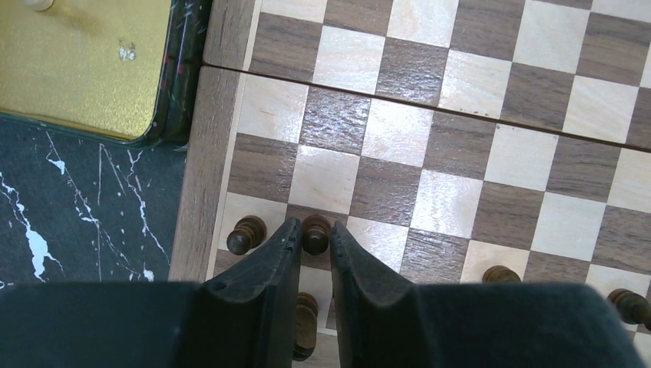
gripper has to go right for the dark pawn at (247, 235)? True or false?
false
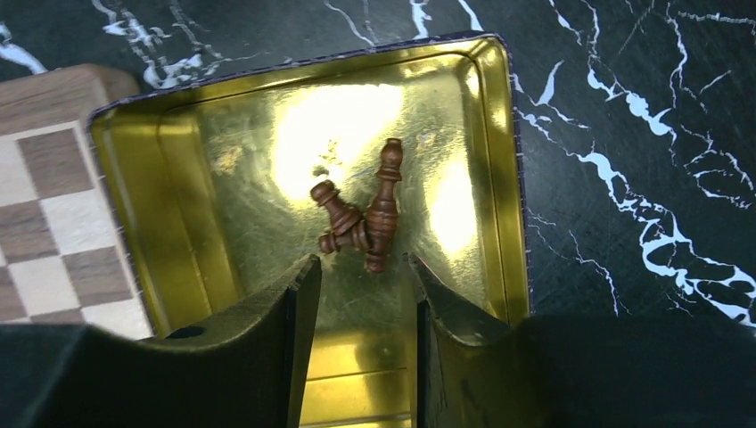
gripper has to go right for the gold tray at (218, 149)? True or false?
false
